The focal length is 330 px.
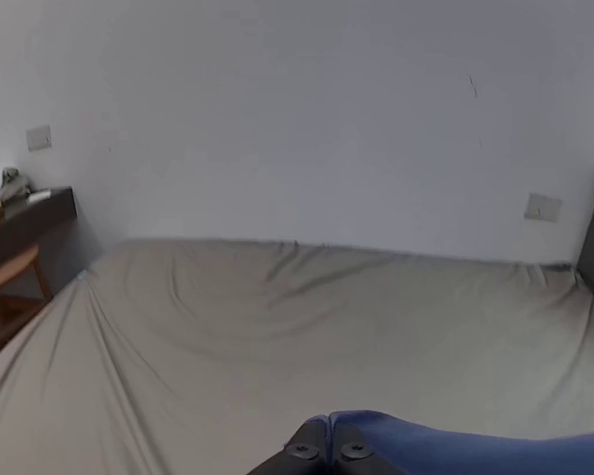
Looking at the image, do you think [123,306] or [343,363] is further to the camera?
[123,306]

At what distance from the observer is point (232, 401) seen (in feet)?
1.931

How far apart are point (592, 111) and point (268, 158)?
1.281m

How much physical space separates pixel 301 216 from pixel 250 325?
0.526 meters

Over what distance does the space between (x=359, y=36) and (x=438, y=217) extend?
2.309 ft

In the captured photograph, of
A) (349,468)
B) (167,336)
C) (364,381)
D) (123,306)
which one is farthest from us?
(123,306)

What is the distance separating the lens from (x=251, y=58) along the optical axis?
104.5 centimetres

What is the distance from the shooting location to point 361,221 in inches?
47.48

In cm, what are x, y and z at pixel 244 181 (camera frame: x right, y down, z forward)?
(-19.4, -20.7, 120.7)

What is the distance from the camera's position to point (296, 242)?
49.92 inches

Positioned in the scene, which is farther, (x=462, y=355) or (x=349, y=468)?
(x=462, y=355)

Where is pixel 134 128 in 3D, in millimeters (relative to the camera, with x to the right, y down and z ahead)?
(-639, -439, 1177)

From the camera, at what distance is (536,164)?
101.7cm

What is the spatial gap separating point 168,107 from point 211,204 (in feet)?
1.339

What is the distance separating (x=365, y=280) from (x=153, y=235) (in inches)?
35.23

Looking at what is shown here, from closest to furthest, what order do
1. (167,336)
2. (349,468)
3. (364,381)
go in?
(349,468)
(364,381)
(167,336)

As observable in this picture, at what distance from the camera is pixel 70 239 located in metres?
1.405

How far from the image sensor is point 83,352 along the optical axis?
0.695 m

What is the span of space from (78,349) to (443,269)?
117.2 cm

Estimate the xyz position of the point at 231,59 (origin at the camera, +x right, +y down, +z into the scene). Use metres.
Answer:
(-0.237, -0.625, 1.052)

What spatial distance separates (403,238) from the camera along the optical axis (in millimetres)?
1206

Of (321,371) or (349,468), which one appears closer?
(349,468)

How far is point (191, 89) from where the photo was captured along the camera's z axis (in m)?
1.104
